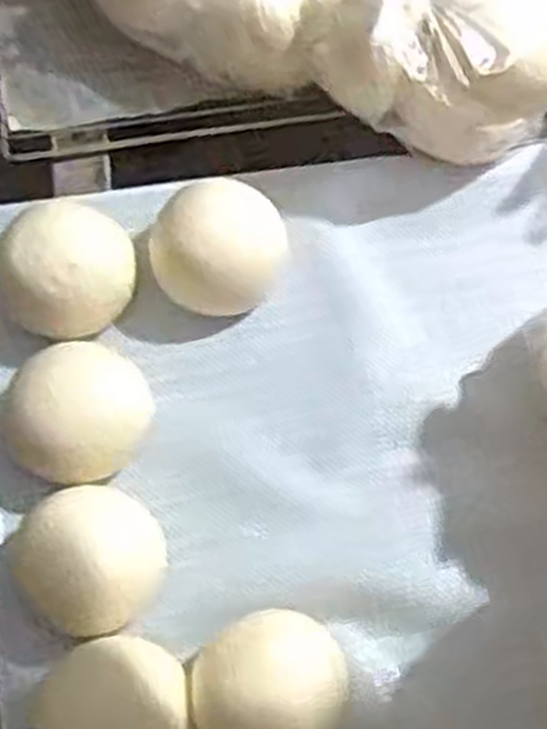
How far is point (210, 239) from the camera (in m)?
0.627
